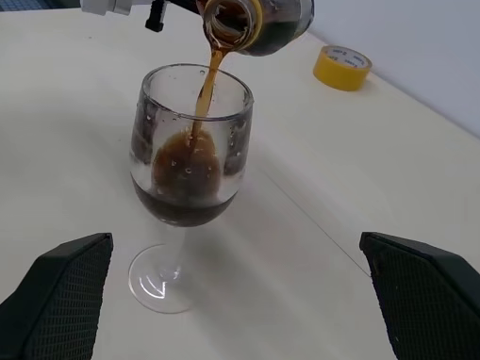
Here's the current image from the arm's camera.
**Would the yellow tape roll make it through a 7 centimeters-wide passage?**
no

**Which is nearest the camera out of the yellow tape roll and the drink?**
the drink

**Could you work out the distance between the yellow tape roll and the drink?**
47.2 centimeters

